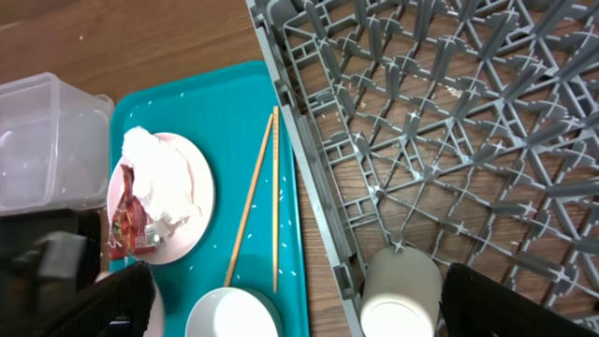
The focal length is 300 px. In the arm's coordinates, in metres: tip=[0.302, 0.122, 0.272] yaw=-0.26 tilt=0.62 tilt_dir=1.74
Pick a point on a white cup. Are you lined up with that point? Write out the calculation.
White cup: at (402, 288)
Spot straight below the gripper: (364, 225)
Gap right in the image ~ 0.037 m
Gap up in the image ~ -0.045 m
Image right, in the arm's axes = (cos(yaw), sin(yaw)) = (cos(-0.26), sin(-0.26)) = (0.966, -0.257)
Image up, in the arm's axes = (-sin(yaw), cos(yaw)) = (0.257, 0.966)
Move = gap right * image right + gap up * image up = 0.037 * (0.966, -0.257) + (-0.045) * (0.257, 0.966) = (0.024, -0.053) m
Target = tip + move = (0.302, 0.122) + (0.024, -0.053) = (0.326, 0.069) m
Length of the move = sqrt(0.024**2 + (-0.053)**2) = 0.058 m
Lined up (within 0.02 m)? 0.058 >= 0.02, so no
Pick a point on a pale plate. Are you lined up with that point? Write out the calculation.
Pale plate: at (188, 234)
Spot straight below the gripper: (364, 225)
Gap right in the image ~ -0.242 m
Gap up in the image ~ -0.019 m
Image right, in the arm's axes = (cos(yaw), sin(yaw)) = (cos(-0.26), sin(-0.26)) = (0.966, -0.257)
Image up, in the arm's axes = (-sin(yaw), cos(yaw)) = (0.257, 0.966)
Move = gap right * image right + gap up * image up = -0.242 * (0.966, -0.257) + (-0.019) * (0.257, 0.966) = (-0.239, 0.044) m
Target = tip + move = (0.302, 0.122) + (-0.239, 0.044) = (0.063, 0.166) m
Length of the move = sqrt((-0.239)**2 + 0.044**2) = 0.243 m
Lined up (within 0.02 m)? 0.243 >= 0.02, so no
